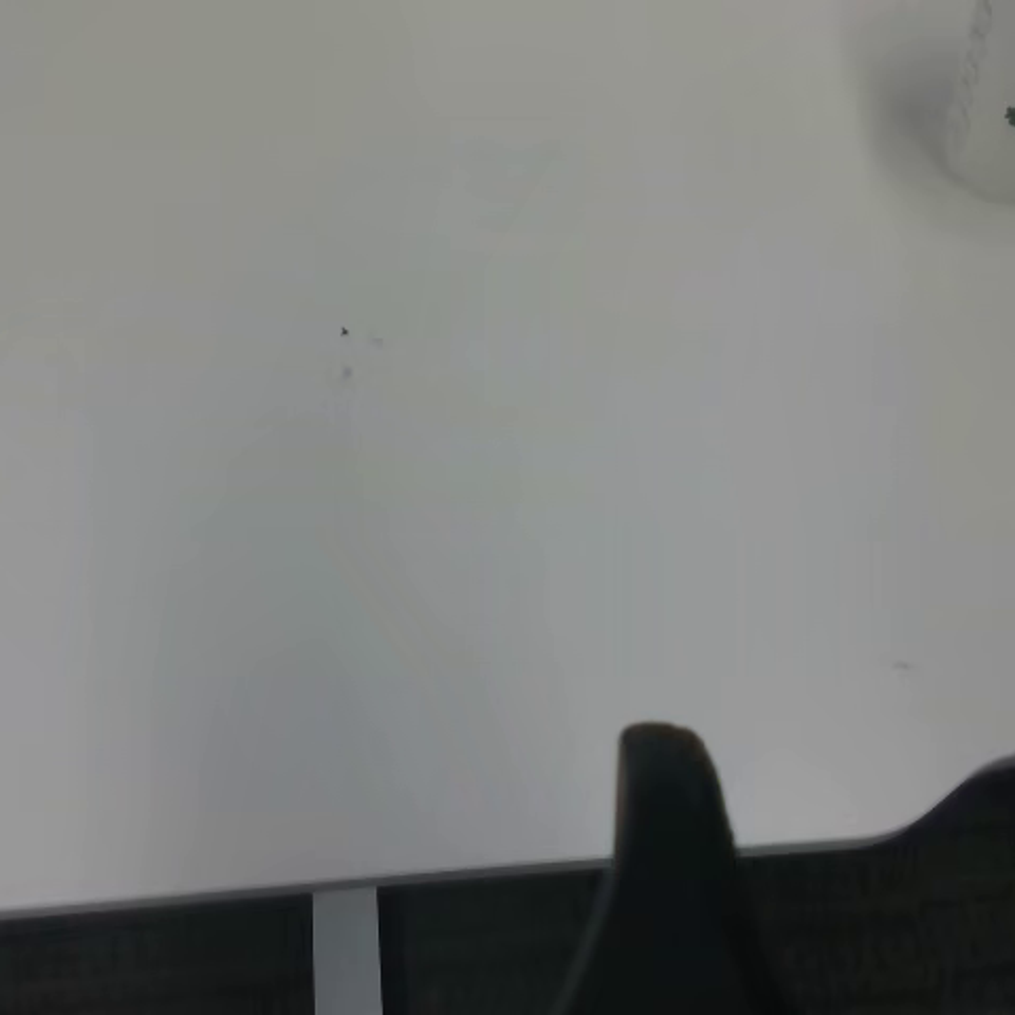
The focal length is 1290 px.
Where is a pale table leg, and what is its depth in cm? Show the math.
Location: (345, 914)
Edge pixels: (314, 951), (379, 951)
Apparent span = 379 - 314 = 65 px
Physical span ~ 7.5 cm
Depth = focal length * physical span / apparent span = 1290 * 7.5 / 65 = 148.8 cm
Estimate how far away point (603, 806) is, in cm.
48.8
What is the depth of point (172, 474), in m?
0.559
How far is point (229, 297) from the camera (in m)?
0.599
